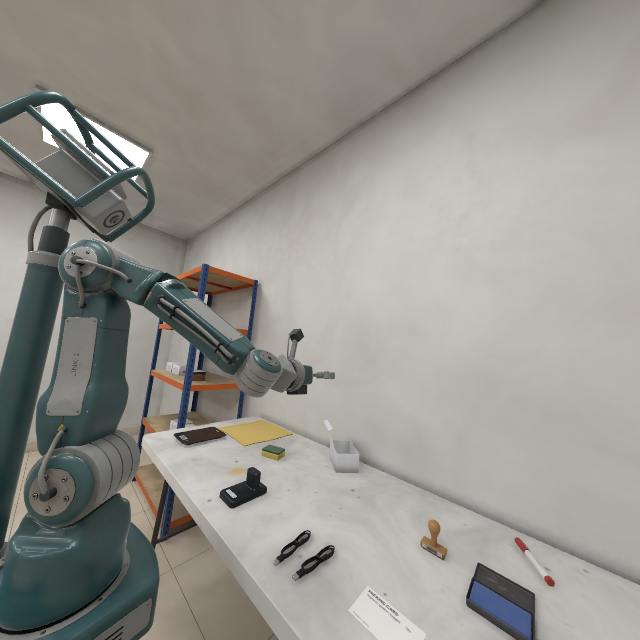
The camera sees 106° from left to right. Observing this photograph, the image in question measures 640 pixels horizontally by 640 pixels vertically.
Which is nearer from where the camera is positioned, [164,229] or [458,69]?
[458,69]

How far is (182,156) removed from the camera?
1905 mm

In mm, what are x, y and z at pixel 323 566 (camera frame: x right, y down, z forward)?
(8, 594, 572)

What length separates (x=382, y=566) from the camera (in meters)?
0.586

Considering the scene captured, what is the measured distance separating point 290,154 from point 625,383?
2.117m

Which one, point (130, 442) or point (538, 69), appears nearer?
point (130, 442)

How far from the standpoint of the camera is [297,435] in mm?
1423

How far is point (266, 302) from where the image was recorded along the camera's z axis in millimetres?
1911

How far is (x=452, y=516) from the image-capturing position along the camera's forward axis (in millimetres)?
799

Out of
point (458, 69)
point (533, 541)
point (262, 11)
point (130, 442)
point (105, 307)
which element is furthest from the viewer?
point (458, 69)

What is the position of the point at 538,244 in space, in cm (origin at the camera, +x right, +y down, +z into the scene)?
(77.2, -26.7, 83.9)

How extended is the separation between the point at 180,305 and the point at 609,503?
3.923 feet

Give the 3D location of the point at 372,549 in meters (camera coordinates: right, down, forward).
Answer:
(0.140, 0.614, 0.635)

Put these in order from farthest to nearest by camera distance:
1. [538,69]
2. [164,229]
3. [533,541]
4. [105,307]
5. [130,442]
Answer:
1. [164,229]
2. [538,69]
3. [533,541]
4. [130,442]
5. [105,307]

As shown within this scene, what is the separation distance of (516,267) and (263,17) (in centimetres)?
152.2

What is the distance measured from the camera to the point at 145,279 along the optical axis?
1.398 ft

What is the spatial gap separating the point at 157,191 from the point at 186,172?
0.559m

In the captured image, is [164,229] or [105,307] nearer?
[105,307]

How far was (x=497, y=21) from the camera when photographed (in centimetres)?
100.8

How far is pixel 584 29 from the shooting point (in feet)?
2.771

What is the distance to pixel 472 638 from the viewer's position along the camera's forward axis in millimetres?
449

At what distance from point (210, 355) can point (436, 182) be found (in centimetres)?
124.5

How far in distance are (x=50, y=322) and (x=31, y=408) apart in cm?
16.4
